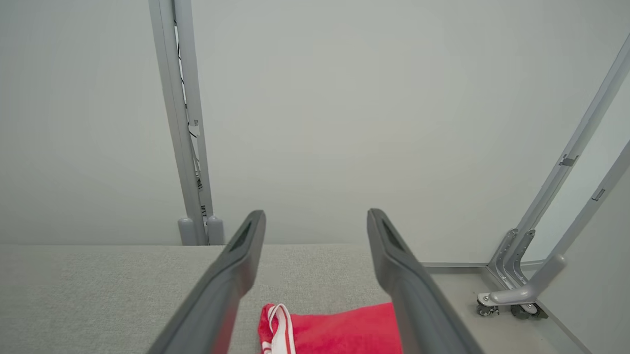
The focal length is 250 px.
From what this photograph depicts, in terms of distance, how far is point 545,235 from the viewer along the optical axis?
775 millimetres

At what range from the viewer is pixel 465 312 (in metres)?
0.731

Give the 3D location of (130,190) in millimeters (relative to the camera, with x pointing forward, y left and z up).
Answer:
(625, 461, -33)

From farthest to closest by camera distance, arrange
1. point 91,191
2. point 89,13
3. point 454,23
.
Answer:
1. point 91,191
2. point 454,23
3. point 89,13

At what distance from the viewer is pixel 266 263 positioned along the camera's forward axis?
0.395 metres

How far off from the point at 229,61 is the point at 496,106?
2.129 ft

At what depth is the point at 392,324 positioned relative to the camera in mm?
309

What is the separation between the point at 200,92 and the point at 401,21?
18.00 inches

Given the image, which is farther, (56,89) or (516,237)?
(516,237)

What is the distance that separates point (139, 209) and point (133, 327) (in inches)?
18.52

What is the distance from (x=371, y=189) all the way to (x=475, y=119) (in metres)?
0.323

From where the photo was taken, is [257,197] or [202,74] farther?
[257,197]

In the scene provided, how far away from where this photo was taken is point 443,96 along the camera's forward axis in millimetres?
613

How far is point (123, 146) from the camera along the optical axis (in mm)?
571

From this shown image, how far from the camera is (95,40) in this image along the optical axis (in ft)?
1.521

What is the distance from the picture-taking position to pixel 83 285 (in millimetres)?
311

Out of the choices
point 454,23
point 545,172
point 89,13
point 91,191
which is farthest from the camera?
point 545,172

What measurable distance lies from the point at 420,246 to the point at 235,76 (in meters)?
0.777

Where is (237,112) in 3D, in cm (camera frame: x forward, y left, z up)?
(58.4, 17.8, 15.0)

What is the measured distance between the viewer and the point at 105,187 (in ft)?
2.002

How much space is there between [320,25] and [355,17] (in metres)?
0.073

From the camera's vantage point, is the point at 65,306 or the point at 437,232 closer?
the point at 65,306

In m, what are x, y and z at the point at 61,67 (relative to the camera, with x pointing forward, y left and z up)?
(0.474, 0.503, 0.218)
